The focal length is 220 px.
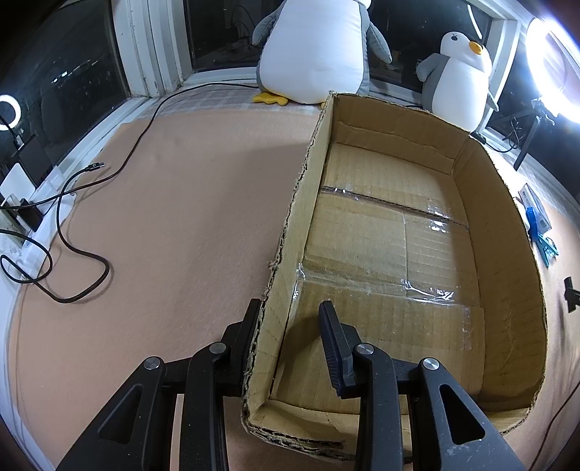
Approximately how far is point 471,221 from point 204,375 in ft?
0.792

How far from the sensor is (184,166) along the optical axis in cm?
20.8

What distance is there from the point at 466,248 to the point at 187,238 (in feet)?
0.796

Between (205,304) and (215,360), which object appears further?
(205,304)

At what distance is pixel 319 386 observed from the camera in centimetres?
10.8

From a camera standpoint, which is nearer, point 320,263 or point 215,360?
point 215,360

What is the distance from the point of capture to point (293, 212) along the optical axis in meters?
0.102

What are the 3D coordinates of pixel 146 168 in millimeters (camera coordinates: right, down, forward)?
(-171, -93, 211)

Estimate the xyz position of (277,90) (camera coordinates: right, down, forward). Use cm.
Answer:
(-2.1, -23.5, 27.6)

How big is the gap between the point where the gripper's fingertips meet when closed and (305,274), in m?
0.025

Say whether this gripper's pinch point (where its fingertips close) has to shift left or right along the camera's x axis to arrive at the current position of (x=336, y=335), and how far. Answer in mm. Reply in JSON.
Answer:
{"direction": "right", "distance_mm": 20}

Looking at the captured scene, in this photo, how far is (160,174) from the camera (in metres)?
0.204

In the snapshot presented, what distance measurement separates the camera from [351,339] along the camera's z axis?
0.088 m

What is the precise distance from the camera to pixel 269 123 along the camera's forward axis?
25.5 centimetres

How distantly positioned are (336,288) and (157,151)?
0.264 meters

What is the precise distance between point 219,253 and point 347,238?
9.4cm

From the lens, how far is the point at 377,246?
158 mm

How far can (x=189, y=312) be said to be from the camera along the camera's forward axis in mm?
133

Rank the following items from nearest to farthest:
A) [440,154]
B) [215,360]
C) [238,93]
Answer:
[215,360], [440,154], [238,93]

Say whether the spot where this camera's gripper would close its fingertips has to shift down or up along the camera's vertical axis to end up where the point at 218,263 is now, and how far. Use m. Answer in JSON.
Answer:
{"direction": "up", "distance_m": 0.023}

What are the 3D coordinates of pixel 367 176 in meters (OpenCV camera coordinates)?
(0.072, -0.066, 0.194)

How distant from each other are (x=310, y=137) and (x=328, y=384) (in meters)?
0.243

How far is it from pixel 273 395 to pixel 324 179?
0.559 ft

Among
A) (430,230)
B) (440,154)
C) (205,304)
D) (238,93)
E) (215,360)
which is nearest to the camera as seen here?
(215,360)

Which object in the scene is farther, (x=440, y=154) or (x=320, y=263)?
(x=440, y=154)

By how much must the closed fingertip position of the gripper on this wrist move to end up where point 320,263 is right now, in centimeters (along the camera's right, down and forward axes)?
(2.0, -2.4, 2.0)

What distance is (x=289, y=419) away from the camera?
3.13 inches
